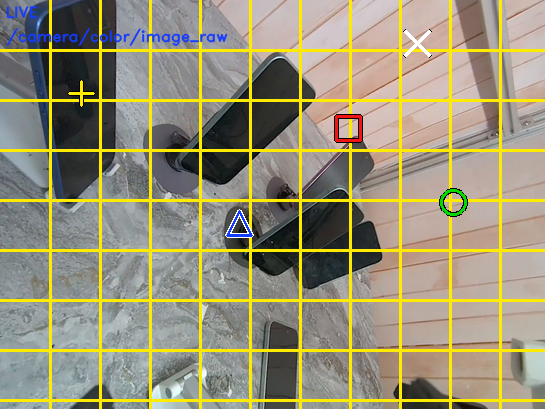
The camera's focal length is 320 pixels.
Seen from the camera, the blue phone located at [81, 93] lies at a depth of twenty-two centimetres.
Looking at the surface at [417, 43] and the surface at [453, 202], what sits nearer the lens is the surface at [417, 43].
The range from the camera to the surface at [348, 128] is eighty-four centimetres.
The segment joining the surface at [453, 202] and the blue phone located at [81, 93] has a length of eighty-seven centimetres.
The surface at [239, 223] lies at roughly forty-five centimetres from the camera.
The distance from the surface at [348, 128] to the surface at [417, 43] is twenty-four centimetres.
